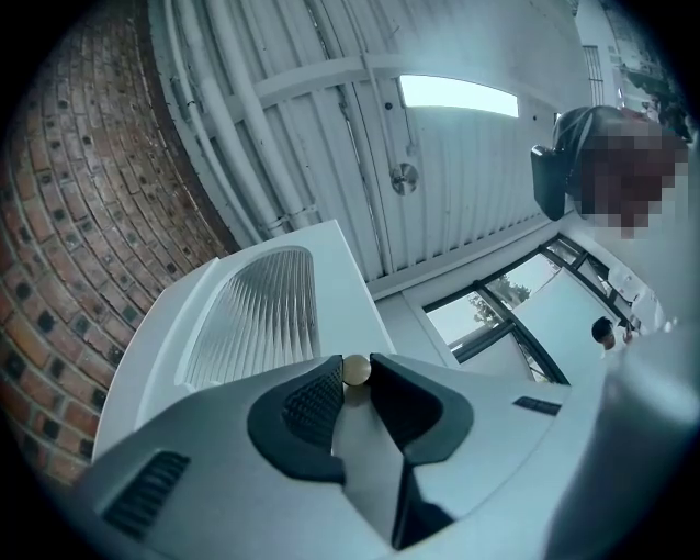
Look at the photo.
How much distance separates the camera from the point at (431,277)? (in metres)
1.75

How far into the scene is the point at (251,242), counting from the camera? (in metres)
0.98

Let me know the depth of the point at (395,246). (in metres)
1.66

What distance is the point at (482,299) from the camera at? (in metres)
1.73

